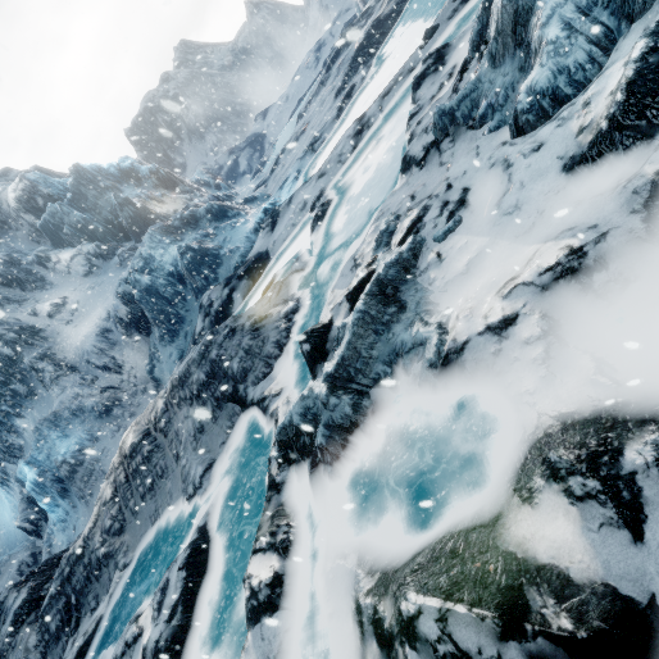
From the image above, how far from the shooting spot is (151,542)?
1052 centimetres

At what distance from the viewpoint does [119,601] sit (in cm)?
1019

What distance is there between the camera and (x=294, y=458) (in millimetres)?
6398

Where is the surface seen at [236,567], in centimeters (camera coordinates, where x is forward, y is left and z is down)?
(670, 159, 407)

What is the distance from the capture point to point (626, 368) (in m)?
3.36

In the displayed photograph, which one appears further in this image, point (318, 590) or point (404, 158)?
point (404, 158)

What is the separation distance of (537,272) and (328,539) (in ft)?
12.8

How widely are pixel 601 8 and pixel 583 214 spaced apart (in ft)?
10.2

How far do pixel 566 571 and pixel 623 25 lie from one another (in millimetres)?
6217

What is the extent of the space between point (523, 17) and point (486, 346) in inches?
208

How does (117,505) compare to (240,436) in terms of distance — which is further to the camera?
(117,505)

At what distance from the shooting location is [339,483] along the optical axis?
543 centimetres

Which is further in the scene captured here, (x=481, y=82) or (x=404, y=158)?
(x=404, y=158)

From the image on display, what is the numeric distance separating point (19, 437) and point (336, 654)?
106 feet

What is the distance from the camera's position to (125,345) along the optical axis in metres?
25.1

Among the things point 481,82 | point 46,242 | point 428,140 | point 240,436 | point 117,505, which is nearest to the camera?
point 481,82

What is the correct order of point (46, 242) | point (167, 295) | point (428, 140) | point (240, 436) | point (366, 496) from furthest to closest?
point (46, 242)
point (167, 295)
point (240, 436)
point (428, 140)
point (366, 496)

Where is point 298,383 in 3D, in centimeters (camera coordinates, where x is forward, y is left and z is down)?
(834, 65, 114)

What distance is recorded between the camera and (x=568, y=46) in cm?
566

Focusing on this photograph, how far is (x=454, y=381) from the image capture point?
185 inches

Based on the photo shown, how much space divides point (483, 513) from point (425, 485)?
1.06 meters

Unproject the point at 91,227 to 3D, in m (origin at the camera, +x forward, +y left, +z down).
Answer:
(36.93, 21.45, -9.06)

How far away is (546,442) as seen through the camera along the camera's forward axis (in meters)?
3.18
